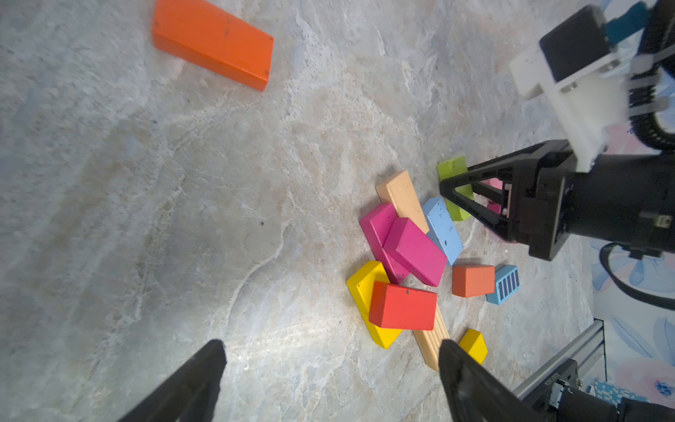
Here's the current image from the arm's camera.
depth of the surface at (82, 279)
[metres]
0.115
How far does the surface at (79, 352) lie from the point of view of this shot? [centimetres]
11.4
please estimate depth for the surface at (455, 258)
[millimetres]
241
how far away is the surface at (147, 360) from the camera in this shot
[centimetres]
12.6
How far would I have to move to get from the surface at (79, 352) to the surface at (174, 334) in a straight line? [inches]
1.5
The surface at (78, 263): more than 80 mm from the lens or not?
Yes
